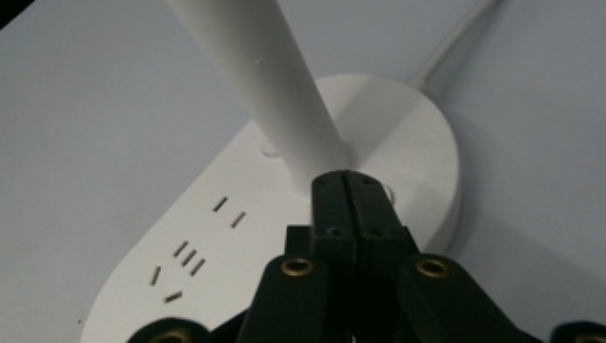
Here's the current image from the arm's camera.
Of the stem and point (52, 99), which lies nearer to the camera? the stem
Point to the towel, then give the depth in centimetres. not in view
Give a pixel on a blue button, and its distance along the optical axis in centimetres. not found
